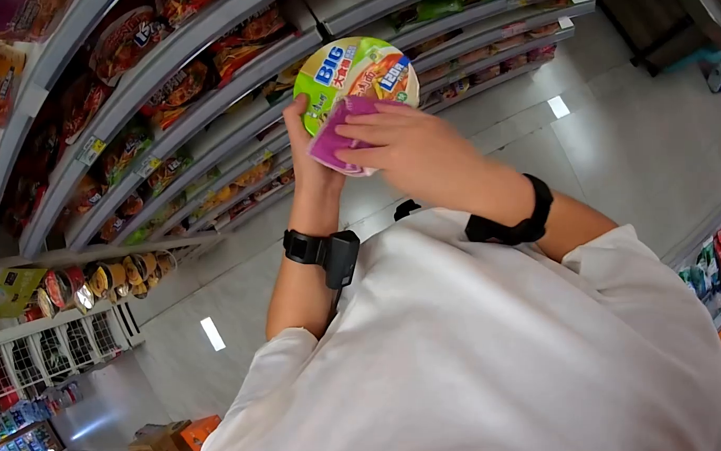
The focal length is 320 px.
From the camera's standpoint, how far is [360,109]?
330 mm

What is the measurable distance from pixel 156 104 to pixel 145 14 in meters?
0.20

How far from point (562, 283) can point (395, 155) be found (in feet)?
0.62

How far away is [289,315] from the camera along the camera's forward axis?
394 mm

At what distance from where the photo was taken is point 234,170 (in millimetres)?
887

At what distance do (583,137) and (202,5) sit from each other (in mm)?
1503

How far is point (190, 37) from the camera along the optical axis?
0.34 m

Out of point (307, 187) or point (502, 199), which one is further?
point (307, 187)

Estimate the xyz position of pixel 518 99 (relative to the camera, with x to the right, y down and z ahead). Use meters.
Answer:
(0.699, -0.569, 1.232)

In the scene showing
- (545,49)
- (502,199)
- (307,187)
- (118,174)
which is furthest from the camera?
(545,49)

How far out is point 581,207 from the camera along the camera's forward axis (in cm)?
31.0

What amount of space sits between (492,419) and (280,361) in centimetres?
24.3

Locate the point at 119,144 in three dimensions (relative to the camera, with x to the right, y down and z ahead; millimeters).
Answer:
(-487, -169, 503)

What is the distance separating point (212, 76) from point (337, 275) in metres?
0.41

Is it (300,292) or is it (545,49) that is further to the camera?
(545,49)

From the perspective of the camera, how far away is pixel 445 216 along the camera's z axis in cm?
42.1

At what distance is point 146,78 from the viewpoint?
1.178 feet

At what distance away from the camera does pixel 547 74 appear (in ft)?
3.86

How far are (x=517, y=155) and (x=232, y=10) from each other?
1.28 meters

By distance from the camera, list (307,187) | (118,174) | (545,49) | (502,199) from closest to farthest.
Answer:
(502,199) < (307,187) < (118,174) < (545,49)

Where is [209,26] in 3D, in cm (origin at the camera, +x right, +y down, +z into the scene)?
(-20.4, -27.2, 34.0)

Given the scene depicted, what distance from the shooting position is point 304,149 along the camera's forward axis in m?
0.36
